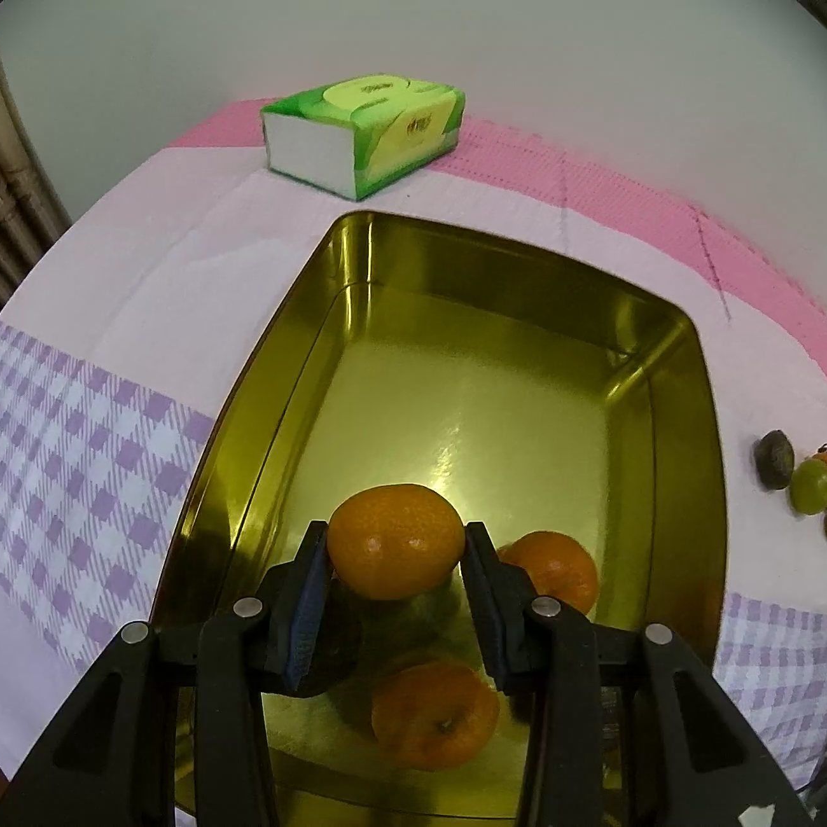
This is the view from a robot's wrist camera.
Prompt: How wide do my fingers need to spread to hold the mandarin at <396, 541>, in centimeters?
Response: About 3.9 centimeters.

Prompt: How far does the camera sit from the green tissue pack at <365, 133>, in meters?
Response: It's roughly 0.186 meters from the lens.

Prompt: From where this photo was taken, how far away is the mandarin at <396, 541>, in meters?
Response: It's 0.102 meters away.

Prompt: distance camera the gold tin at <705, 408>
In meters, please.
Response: Depth: 0.125 meters.

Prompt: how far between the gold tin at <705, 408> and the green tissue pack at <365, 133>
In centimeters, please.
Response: Somewhere around 23.3 centimeters.

